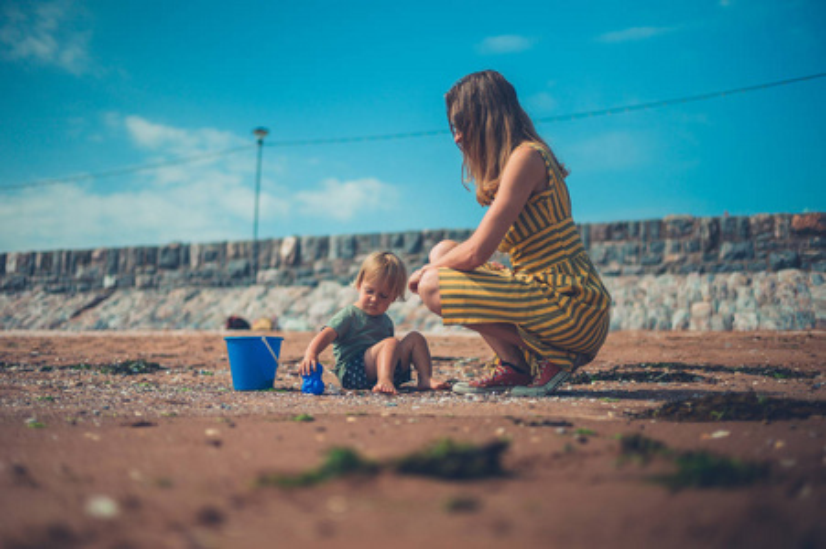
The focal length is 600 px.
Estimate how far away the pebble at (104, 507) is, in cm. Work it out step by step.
Endpoints: (84, 507), (119, 507)
True span: about 7.4 cm
Apparent span = 119 - 84 = 35 px
Depth = focal length * true span / apparent span = 600 * 7.4 / 35 = 126.9 cm
